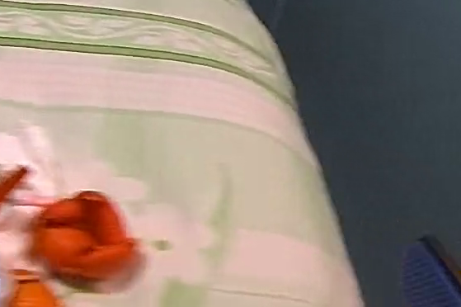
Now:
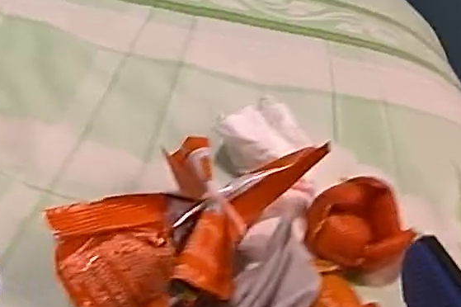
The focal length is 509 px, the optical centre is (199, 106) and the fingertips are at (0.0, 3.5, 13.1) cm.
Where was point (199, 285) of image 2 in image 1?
out of view
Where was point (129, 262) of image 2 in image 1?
out of view
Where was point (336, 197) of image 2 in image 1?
[51, 212]
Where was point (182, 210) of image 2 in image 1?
out of view
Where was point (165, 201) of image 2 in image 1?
out of view
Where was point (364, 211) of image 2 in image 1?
[84, 223]
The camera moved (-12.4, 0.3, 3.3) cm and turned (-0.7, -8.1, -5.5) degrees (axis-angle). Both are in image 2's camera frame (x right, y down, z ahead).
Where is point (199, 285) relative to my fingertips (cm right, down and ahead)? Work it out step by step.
Same point in image 1: out of view, so can't triangulate
Depth by eye ≈ 19.1 cm
Right of the camera ≈ 0.0 cm
Down from the camera ≈ 7.0 cm
Offset = (right, down, depth) − fingertips = (0.0, 7.0, 19.1) − (0.0, 3.5, 13.1) = (0.0, 3.5, 6.0) cm
Between the fingers? no
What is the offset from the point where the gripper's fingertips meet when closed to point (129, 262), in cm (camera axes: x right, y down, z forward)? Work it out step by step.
Same point in image 1: out of view, so can't triangulate
Depth by eye ≈ 20.8 cm
Right of the camera ≈ -3.0 cm
Down from the camera ≈ 6.7 cm
Offset = (right, down, depth) − fingertips = (-3.0, 6.7, 20.8) − (0.0, 3.5, 13.1) = (-3.0, 3.2, 7.7) cm
Between the fingers? no
